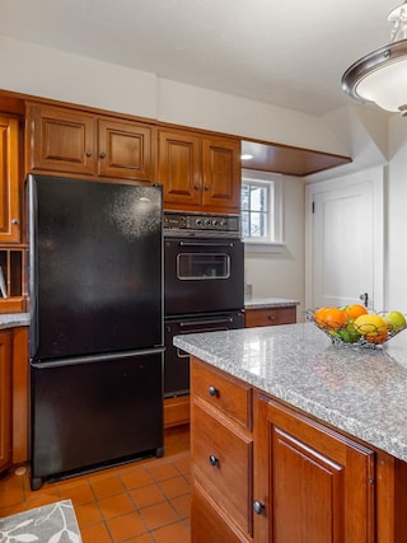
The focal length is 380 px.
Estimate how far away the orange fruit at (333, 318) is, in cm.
135.5
